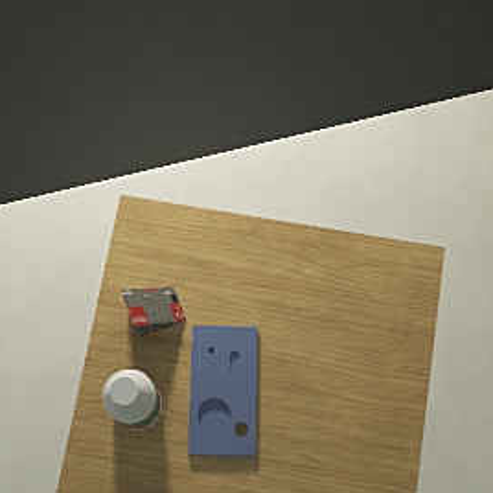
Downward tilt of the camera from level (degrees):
74°
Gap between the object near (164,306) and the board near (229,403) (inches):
0.4 inches
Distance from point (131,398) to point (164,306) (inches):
7.0 inches
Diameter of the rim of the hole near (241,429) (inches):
0.7 inches
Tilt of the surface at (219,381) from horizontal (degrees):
0°
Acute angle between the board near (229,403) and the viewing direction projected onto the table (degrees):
1°
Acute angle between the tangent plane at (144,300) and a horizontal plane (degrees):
52°
